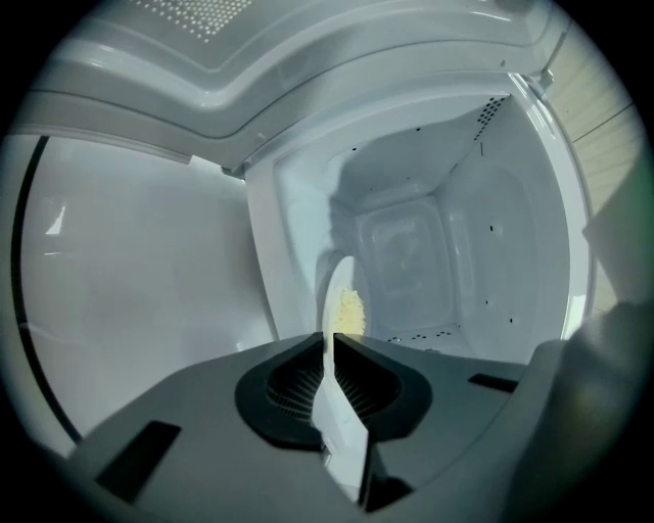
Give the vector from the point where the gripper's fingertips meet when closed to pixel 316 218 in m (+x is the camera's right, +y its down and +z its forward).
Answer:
(-0.019, -0.097, 0.050)

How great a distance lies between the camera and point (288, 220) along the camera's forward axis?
11.2cm

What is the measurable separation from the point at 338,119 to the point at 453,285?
1.131 ft

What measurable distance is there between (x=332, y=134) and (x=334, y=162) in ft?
0.17

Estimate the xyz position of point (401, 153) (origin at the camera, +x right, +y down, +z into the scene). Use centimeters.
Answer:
(8.0, -11.4, 13.8)

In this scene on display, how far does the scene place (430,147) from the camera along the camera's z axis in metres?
0.12

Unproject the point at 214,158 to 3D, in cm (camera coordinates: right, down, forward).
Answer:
(-7.7, -6.9, 8.0)

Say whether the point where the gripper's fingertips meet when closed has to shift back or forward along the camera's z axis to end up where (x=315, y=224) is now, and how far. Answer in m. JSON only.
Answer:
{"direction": "forward", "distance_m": 0.045}

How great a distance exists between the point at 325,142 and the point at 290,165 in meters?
0.03

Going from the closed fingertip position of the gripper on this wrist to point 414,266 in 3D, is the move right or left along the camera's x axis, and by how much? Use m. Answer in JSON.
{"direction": "right", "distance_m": 0.173}

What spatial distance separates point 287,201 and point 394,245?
25.9 cm

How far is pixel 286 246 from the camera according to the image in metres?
0.10

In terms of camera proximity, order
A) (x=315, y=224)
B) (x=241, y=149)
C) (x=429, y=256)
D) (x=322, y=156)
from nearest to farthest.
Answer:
(x=241, y=149) < (x=322, y=156) < (x=315, y=224) < (x=429, y=256)

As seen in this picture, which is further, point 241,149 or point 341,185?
point 341,185

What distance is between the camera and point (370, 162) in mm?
154

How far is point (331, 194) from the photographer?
7.60 inches

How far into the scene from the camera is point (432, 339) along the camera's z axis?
0.828 feet

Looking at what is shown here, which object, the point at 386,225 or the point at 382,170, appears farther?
the point at 386,225

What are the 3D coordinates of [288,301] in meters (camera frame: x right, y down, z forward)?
(-0.026, 0.029, 0.102)

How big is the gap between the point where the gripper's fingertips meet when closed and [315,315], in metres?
0.02

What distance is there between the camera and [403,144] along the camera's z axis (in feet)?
0.39

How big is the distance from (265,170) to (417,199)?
29.1cm

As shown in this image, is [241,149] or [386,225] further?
[386,225]

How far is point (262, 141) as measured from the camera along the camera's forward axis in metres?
0.08

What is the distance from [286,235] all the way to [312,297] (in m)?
0.06

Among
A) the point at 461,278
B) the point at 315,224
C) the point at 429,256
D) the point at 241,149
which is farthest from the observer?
the point at 429,256

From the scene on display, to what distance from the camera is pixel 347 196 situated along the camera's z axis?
0.23 metres
